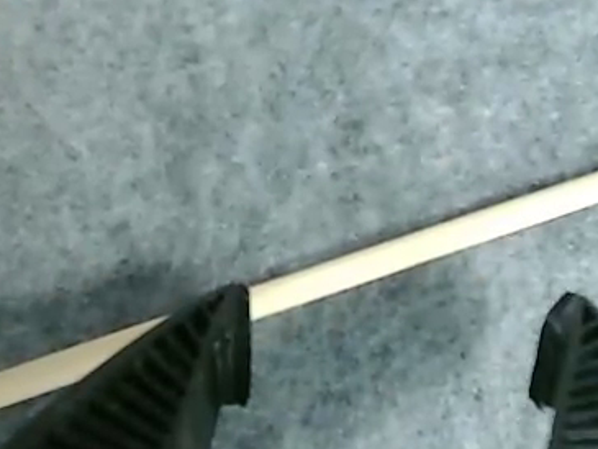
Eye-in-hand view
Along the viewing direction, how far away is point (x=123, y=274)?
131 millimetres

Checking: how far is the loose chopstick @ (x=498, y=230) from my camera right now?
137 millimetres

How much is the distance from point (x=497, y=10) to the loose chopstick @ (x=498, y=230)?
43 millimetres

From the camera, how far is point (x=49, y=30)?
133 millimetres

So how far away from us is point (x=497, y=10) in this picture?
142 millimetres

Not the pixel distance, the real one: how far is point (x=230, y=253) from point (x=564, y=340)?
57 millimetres

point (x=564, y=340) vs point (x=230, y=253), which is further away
point (x=230, y=253)

